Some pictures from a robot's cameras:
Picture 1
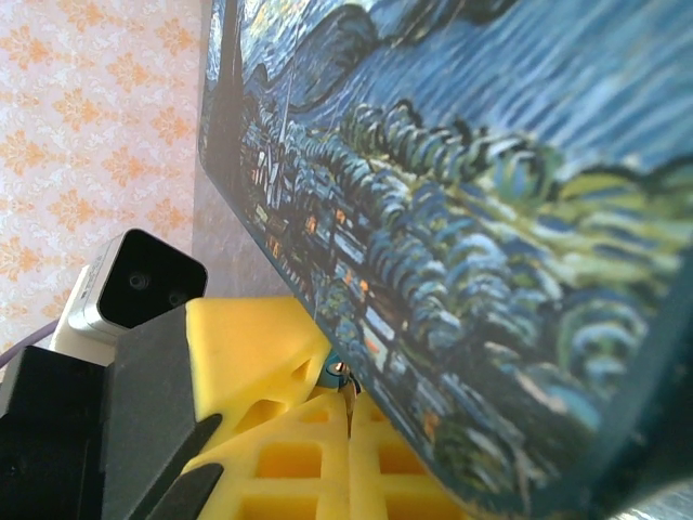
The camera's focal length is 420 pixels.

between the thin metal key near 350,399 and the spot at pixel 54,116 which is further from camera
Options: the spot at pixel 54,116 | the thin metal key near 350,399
the spot at pixel 54,116
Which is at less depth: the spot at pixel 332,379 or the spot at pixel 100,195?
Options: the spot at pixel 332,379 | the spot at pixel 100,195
the spot at pixel 332,379
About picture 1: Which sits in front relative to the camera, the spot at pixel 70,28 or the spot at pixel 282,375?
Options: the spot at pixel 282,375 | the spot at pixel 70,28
the spot at pixel 282,375
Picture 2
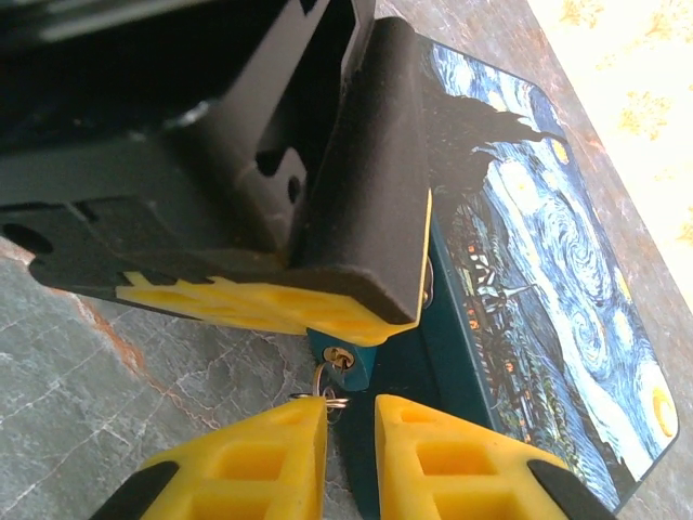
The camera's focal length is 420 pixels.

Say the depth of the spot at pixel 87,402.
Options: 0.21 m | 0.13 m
0.13 m
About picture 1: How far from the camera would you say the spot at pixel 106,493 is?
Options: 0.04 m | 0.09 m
0.09 m
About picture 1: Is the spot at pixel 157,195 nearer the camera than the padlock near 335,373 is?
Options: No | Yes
No
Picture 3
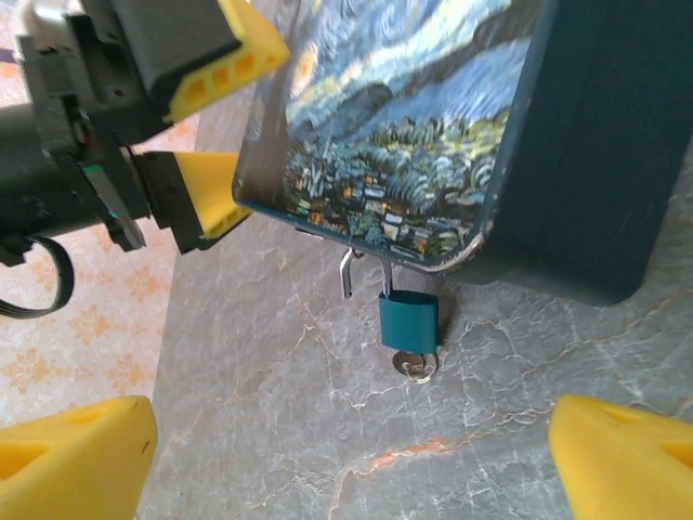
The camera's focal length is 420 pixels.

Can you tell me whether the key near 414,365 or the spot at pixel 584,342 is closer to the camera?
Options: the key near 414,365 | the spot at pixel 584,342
the spot at pixel 584,342
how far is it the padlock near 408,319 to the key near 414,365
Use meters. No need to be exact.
0.03 m.
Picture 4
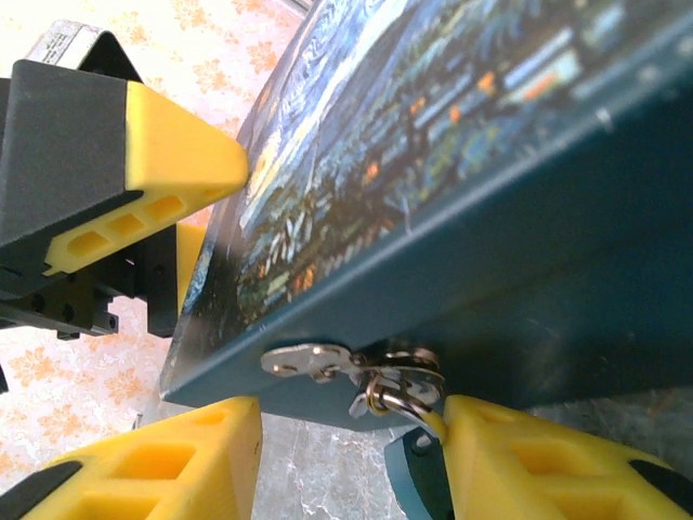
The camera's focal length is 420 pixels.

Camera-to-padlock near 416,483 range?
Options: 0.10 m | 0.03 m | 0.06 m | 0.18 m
0.10 m
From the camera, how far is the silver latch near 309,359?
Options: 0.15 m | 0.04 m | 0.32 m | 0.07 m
0.07 m
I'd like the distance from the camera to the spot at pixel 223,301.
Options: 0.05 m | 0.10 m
0.10 m
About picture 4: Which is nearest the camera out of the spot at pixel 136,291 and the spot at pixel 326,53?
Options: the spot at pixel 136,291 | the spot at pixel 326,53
the spot at pixel 326,53
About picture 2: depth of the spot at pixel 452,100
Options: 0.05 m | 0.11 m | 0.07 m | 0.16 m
0.16 m
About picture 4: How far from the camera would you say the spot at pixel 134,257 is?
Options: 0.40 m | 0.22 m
0.22 m
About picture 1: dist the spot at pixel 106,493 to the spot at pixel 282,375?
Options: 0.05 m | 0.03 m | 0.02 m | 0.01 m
0.05 m
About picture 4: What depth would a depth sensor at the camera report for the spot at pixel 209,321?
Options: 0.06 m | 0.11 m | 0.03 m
0.11 m
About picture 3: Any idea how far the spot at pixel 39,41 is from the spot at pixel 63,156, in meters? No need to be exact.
0.05 m.
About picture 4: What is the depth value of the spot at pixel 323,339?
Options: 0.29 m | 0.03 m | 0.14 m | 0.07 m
0.07 m
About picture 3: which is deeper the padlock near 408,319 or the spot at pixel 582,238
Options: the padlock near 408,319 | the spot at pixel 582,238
the padlock near 408,319
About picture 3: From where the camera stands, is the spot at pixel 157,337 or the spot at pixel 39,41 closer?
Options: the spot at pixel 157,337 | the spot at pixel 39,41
the spot at pixel 39,41
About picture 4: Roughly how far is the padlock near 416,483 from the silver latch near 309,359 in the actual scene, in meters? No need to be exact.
0.05 m.
